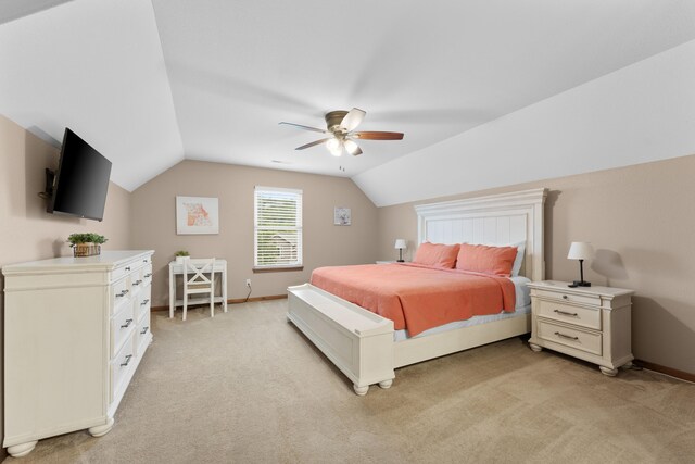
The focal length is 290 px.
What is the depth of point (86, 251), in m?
2.134
